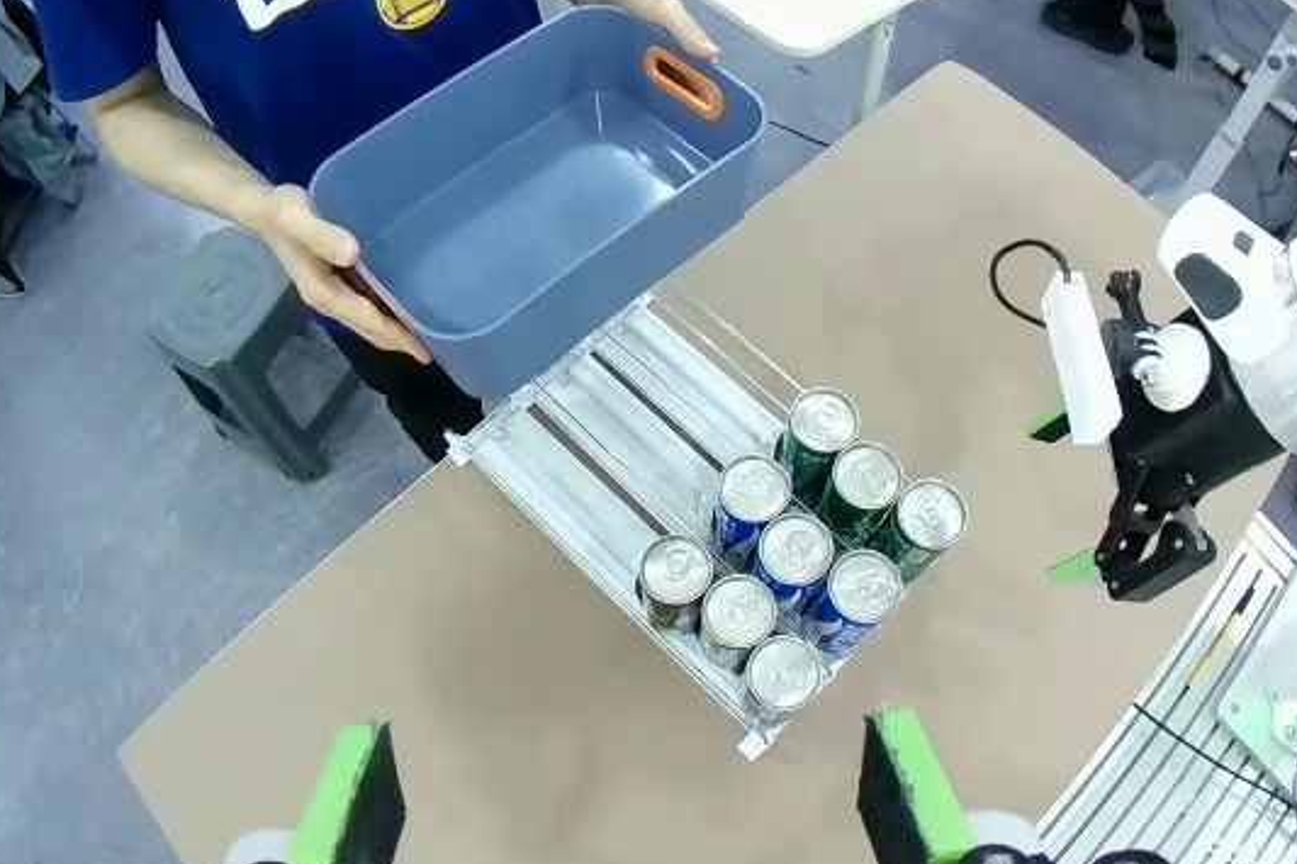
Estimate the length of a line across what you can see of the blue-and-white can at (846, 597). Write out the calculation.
True span ≈ 4.7 cm
Edges: (827, 578), (875, 626)
Apparent span = √((875 − 827)² + (626 − 578)²) = 68 px
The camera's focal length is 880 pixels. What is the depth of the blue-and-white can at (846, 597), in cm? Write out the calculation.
Depth = focal length × true span ÷ apparent span = 880 × 4.7 ÷ 68 = 60.8 cm
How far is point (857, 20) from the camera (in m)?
0.988
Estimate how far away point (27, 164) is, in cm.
190.2
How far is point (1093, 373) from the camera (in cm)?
32.5
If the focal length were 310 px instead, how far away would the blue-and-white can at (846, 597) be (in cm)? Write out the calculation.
Depth = focal length × true span ÷ apparent span = 310 × 4.7 ÷ 68 = 21.4 cm
